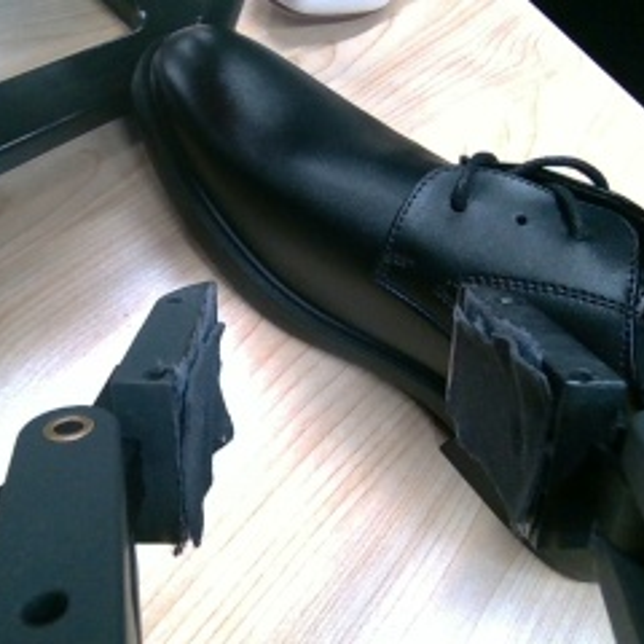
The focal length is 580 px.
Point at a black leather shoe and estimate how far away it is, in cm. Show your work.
Location: (347, 226)
Edges: (154, 157), (635, 336)
Span in pixels = sqrt((635 - 154)^2 + (336 - 157)^2) = 513 px
Actual span ≈ 18.0 cm
Distance = focal length * actual span / span in pixels = 580 * 18.0 / 513 = 20.4 cm
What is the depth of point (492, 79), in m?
0.378
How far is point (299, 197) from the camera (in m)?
0.203
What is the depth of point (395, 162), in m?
0.201
